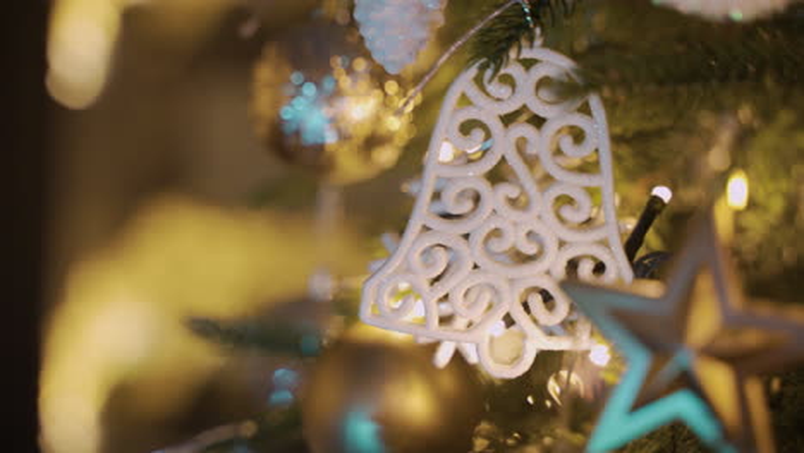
Query: What would you say the width of the glittery gold ornament near column 328, row 105 is? Answer in m.
Result: 0.052
Query: How much distance separates the camera from the glittery gold ornament near column 328, row 105? Answer in m.
Result: 0.385
